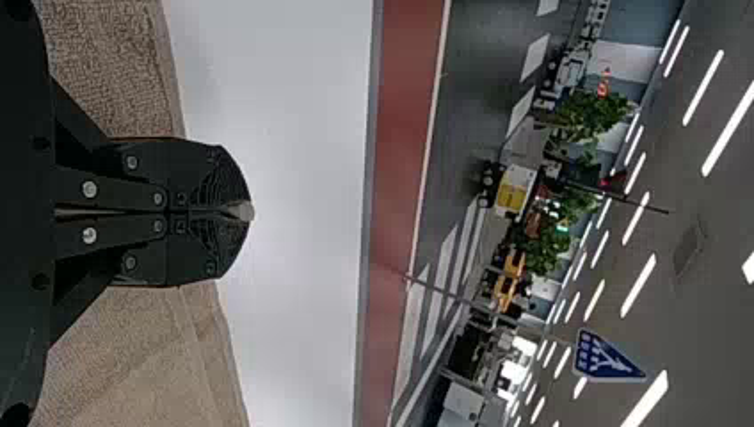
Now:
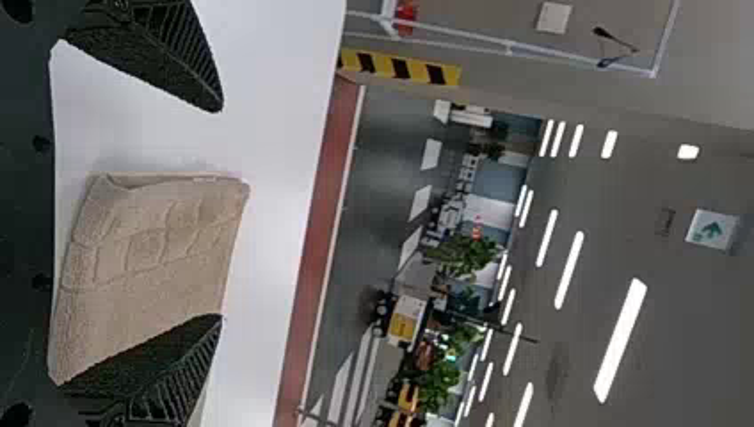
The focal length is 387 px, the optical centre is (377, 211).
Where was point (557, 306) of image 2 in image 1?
[704, 173]
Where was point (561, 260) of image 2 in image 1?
[721, 119]
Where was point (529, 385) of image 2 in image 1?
[652, 255]
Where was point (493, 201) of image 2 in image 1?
[630, 47]
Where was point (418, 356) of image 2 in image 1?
[527, 224]
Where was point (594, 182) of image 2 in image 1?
out of view
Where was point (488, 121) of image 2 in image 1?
out of view
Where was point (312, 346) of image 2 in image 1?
[416, 220]
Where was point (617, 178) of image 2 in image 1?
out of view
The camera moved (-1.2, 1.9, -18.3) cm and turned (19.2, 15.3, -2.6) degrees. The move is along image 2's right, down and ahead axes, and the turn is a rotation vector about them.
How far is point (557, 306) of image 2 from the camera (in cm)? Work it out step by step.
In image 1: (704, 173)
Lens distortion: small
With the camera's turn undone = (704, 173) rotated by (-19.2, -15.3, 2.6) degrees = (561, 312)
Disparity in y = 312 − 306 = 6 px, too small to triangulate
Estimated depth ≈ 612.7 cm
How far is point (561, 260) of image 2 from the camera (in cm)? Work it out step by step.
In image 1: (721, 119)
Lens distortion: small
With the camera's turn undone = (721, 119) rotated by (-19.2, -15.3, 2.6) degrees = (566, 266)
Disparity in y = 266 − 260 = 6 px, too small to triangulate
Estimated depth ≈ 670.6 cm
